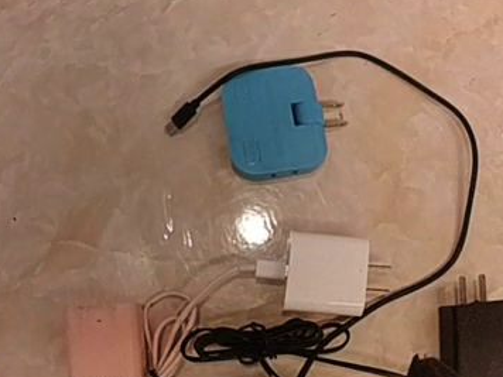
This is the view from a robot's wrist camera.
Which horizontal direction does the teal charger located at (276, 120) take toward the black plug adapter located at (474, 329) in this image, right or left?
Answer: Right.
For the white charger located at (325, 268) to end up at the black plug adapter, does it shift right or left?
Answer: Right.
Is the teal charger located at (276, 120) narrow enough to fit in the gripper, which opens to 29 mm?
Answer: Nope.
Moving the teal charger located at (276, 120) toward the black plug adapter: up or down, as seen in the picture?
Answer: Down.
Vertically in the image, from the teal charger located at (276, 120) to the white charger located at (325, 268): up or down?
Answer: Down.
